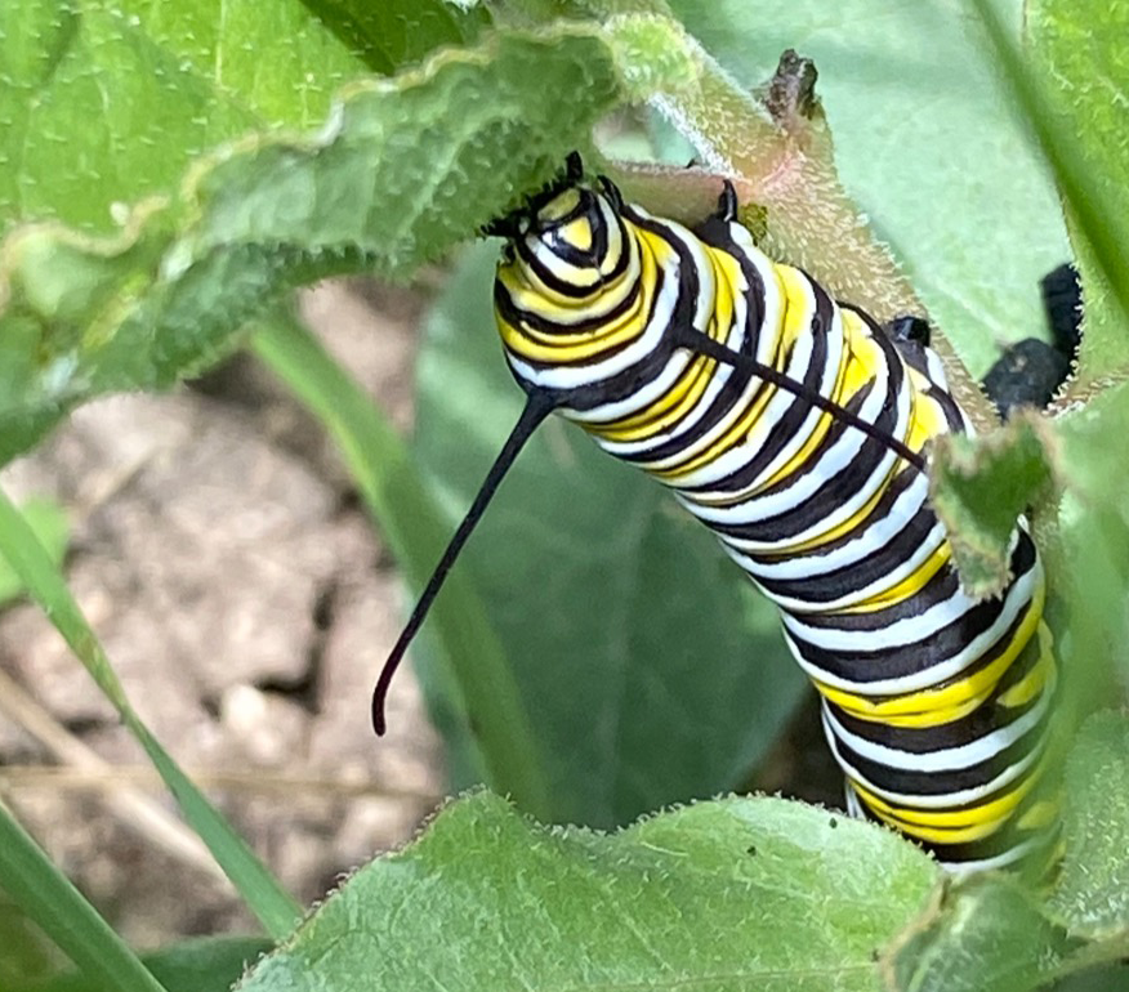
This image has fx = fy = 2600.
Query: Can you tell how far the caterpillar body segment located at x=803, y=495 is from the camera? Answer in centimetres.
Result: Depth: 9.9cm.
